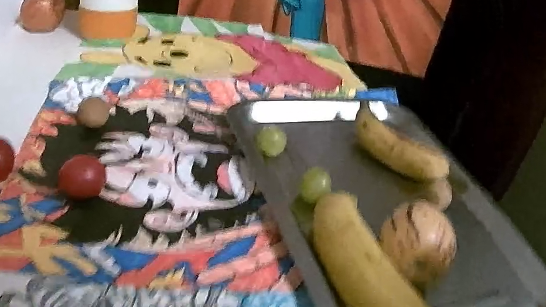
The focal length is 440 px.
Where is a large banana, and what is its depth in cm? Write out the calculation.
Location: (365, 279)
Opposite edges: (339, 295), (390, 260)
Span in the image = √((390 - 339)² + (295 - 260)²) = 62 px
Actual span ≈ 3.6 cm
Distance from the camera = focal length × actual span / span in the image = 440 × 3.6 / 62 = 25.5 cm
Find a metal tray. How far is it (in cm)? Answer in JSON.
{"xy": [498, 297], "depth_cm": 26.8}
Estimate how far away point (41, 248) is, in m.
0.25
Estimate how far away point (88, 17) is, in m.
0.51
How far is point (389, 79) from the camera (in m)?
0.95
